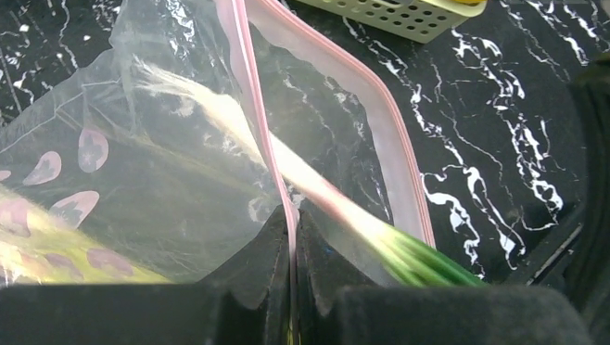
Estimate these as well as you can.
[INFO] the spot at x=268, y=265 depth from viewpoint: 8.9 centimetres
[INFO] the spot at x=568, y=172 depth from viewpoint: 44.3 centimetres
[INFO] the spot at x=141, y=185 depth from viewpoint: 32.4 centimetres
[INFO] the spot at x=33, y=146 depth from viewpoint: 31.8 centimetres
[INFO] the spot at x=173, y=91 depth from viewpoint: 34.0 centimetres
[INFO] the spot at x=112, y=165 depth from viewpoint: 32.3 centimetres
